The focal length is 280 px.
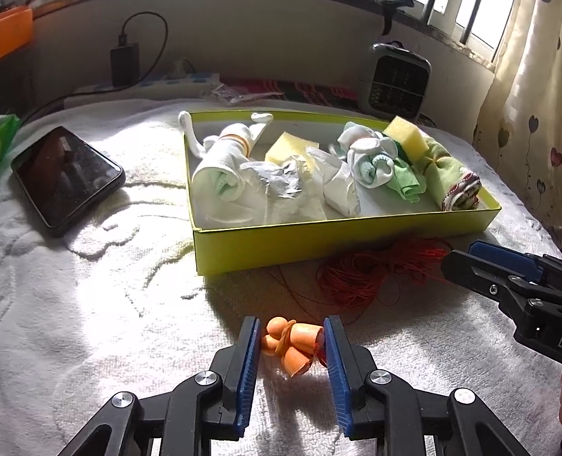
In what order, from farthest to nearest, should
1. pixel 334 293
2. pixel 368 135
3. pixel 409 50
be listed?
pixel 409 50 → pixel 368 135 → pixel 334 293

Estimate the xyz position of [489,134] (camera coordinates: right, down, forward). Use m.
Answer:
(0.529, -0.254, 0.547)

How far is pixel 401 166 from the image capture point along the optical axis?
240 mm

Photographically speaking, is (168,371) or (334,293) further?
(334,293)

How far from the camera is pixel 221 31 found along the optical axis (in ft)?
1.35

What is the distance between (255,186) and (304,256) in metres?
0.05

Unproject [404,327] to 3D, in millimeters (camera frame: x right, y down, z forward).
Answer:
(74, 59, 150)

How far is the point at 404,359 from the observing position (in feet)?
0.44

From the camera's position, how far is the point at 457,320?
158 mm

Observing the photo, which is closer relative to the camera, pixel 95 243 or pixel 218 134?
pixel 95 243

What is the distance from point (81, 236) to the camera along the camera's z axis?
15.5 centimetres

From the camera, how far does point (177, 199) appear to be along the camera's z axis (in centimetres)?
19.9

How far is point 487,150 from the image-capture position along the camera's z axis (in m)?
0.56

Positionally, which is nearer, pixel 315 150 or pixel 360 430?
pixel 360 430

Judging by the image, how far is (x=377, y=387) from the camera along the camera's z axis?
68 millimetres

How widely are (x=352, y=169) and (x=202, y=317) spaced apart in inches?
6.55

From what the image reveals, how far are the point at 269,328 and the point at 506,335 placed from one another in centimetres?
18.4

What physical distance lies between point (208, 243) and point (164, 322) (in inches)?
1.88

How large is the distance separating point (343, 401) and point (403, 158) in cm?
23.3

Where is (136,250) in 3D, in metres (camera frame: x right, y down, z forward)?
(-0.089, 0.012, 0.158)

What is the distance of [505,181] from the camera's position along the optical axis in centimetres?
53.1

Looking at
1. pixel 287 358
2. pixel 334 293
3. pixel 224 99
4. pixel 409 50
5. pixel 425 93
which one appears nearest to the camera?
pixel 287 358

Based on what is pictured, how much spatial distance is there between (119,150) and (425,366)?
290 mm
